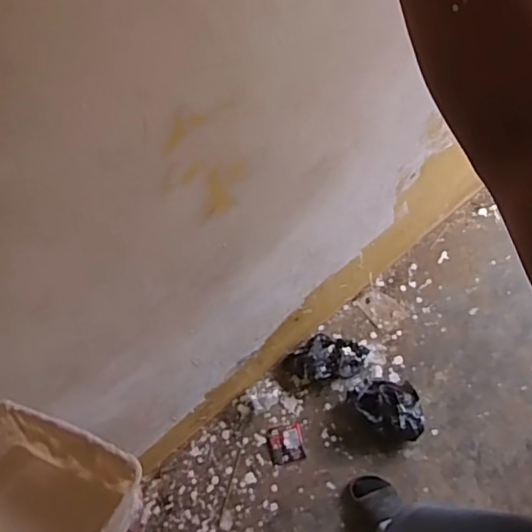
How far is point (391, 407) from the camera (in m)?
1.417
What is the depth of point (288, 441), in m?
1.442
